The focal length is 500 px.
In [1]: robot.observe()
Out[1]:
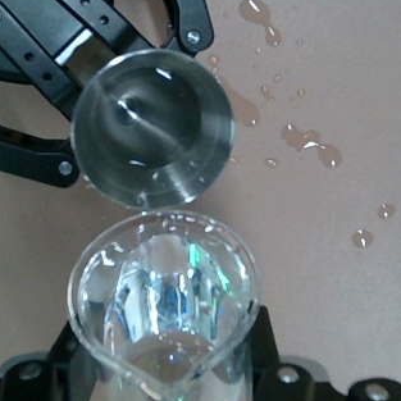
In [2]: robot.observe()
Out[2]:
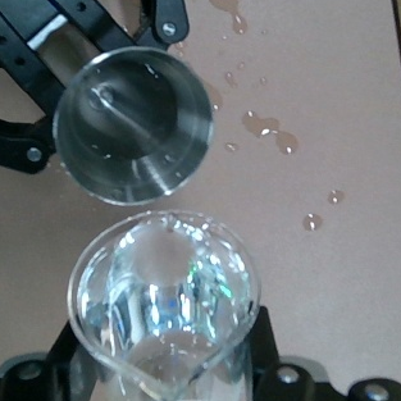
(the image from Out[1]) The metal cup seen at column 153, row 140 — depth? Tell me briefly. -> The metal cup seen at column 153, row 140 has a depth from the camera of 140mm.
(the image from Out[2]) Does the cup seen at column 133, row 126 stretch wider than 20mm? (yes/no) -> Yes
